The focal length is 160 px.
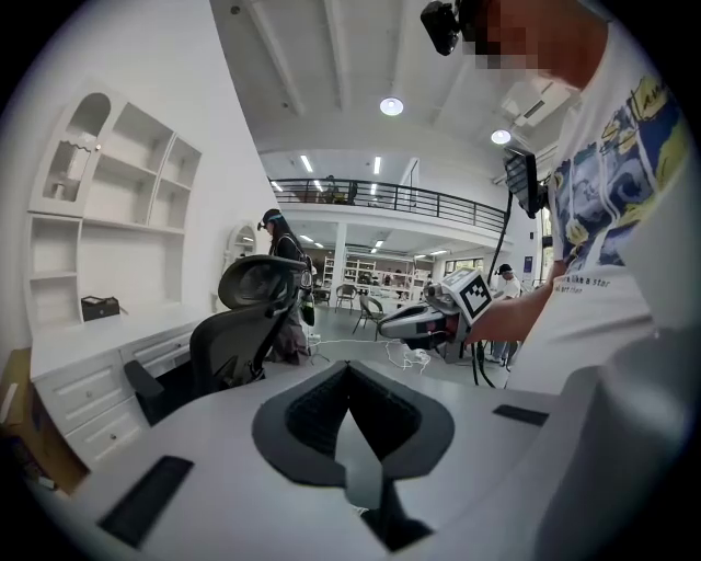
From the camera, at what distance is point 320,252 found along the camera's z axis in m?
5.52

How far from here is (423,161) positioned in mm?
4254

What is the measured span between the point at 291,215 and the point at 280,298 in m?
4.52

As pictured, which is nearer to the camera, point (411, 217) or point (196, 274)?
point (196, 274)

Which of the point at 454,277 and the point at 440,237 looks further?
the point at 440,237

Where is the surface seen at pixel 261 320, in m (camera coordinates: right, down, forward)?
(-0.277, 0.127, 0.475)

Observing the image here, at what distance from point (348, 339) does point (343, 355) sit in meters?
0.49

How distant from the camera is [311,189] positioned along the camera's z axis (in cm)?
457.5

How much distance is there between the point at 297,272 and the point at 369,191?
15.723 feet

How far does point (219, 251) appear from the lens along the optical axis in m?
1.44

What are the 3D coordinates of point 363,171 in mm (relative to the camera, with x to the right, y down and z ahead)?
(448, -3585, 4862)

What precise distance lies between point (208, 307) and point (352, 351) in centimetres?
174.6

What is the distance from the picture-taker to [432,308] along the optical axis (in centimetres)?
26.3

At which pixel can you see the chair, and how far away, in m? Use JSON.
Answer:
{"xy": [237, 323], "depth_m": 0.361}

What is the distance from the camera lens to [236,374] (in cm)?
52.1

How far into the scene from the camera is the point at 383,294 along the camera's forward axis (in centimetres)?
477.4

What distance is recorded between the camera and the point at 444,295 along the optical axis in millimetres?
260

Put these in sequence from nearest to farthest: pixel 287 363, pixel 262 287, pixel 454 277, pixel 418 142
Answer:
1. pixel 454 277
2. pixel 262 287
3. pixel 287 363
4. pixel 418 142
